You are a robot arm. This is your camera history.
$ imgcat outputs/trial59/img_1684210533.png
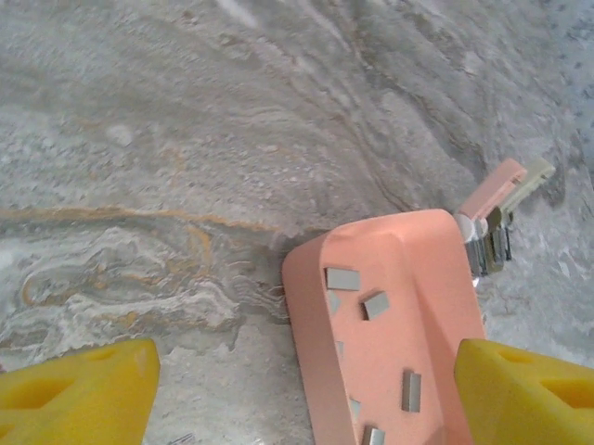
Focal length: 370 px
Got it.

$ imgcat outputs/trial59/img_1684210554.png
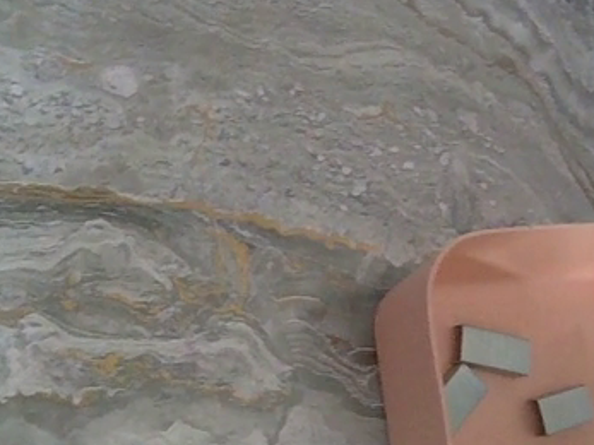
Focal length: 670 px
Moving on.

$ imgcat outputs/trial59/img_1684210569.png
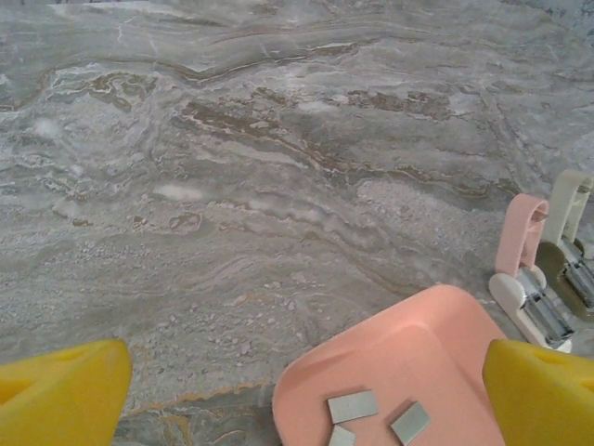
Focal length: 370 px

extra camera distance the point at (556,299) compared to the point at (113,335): 7.7 cm
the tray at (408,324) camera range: 23.4 cm
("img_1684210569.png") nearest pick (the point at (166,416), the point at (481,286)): the point at (166,416)
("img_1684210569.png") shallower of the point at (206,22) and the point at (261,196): the point at (261,196)
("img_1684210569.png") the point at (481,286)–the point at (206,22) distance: 36.6 cm
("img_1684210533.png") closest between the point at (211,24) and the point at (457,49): the point at (211,24)
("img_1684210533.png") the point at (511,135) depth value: 45.1 cm
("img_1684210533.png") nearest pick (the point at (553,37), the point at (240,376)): the point at (240,376)
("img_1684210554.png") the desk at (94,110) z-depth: 20.1 cm
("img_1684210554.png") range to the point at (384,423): 20.5 cm
